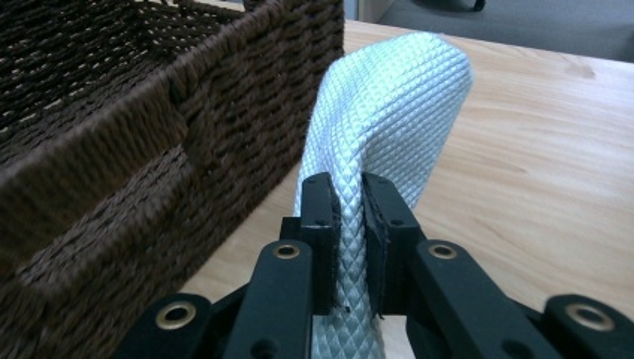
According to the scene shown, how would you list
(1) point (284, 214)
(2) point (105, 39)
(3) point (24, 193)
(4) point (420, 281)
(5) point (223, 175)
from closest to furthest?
(4) point (420, 281) < (3) point (24, 193) < (5) point (223, 175) < (1) point (284, 214) < (2) point (105, 39)

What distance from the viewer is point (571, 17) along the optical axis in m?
1.455

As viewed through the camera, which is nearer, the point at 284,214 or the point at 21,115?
the point at 284,214

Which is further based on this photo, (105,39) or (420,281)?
(105,39)

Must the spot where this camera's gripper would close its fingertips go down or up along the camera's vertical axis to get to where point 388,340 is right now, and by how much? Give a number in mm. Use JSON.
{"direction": "down", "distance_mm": 76}

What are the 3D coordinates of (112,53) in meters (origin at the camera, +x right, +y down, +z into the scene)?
(-0.218, -0.137, 0.346)

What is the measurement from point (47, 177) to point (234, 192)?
0.104 metres

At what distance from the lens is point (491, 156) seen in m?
0.247

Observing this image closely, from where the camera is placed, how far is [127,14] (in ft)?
1.145

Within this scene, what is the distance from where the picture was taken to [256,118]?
18.9 cm

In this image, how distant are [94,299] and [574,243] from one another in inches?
10.30

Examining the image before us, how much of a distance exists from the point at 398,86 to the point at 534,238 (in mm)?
160

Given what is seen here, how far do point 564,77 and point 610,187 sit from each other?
5.30 inches

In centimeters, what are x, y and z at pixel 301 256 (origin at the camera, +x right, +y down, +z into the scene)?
(-0.3, 1.6, 6.8)

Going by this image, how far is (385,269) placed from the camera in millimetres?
76

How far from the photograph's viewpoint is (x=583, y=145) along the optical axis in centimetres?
24.6

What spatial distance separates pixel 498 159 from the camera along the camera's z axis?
244 mm

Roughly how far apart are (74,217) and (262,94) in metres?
0.110

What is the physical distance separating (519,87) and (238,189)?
0.271 m

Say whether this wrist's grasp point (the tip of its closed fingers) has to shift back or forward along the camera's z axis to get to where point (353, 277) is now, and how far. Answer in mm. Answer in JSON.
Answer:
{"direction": "back", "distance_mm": 27}

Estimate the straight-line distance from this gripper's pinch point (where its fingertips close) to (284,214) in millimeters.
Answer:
119

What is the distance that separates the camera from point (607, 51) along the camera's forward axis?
126.6 cm

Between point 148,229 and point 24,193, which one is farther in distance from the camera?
point 148,229

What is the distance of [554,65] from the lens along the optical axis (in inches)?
12.40

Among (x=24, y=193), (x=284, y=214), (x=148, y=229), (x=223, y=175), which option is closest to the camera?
(x=24, y=193)

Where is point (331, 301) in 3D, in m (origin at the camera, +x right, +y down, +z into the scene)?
(0.004, 0.030, 0.080)

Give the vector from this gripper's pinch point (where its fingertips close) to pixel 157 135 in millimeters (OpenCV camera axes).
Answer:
(-73, -27, 19)
